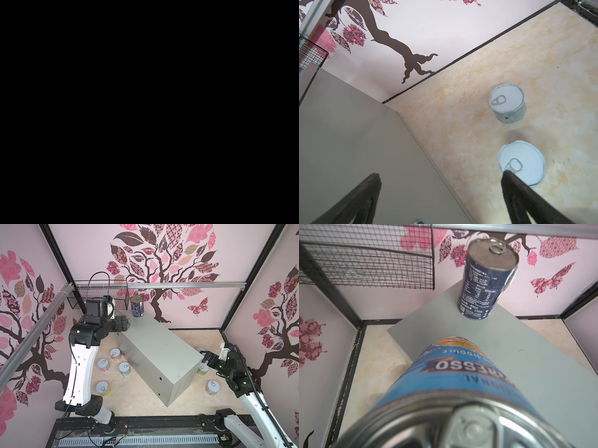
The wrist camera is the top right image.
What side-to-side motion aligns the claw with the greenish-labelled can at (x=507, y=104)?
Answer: Should be 15.6 cm right.
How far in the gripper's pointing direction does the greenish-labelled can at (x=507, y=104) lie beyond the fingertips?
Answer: 19.3 cm along the approach axis.
